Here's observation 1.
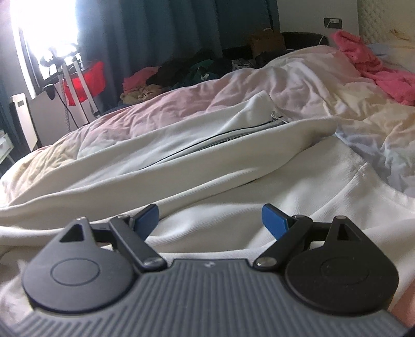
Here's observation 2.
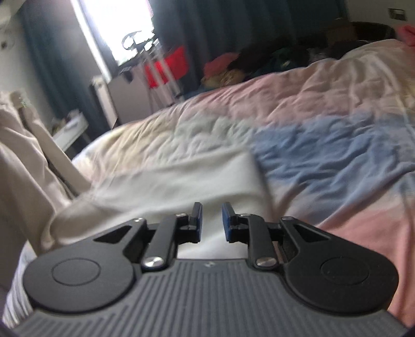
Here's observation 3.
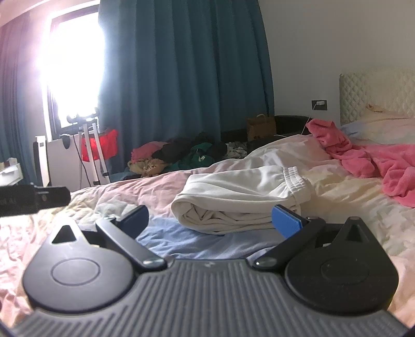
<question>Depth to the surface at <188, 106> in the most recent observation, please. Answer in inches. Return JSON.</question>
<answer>{"value_in": 68.7}</answer>
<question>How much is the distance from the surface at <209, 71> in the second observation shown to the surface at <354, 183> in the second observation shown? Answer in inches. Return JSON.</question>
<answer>{"value_in": 53.1}</answer>
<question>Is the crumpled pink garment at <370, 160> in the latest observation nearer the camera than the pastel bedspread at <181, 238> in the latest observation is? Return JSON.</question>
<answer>{"value": false}</answer>
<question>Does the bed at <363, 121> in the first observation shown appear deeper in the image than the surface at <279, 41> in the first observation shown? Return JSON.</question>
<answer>{"value": false}</answer>
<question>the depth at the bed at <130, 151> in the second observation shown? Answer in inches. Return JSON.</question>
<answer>{"value_in": 21.2}</answer>
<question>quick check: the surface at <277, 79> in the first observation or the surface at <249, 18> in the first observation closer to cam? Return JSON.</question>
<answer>{"value": "surface at <277, 79> in the first observation"}</answer>
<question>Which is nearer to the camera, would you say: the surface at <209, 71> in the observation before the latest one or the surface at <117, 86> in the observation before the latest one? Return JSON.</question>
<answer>{"value": "surface at <209, 71> in the observation before the latest one"}</answer>
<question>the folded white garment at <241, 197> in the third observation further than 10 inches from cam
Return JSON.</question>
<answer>{"value": true}</answer>
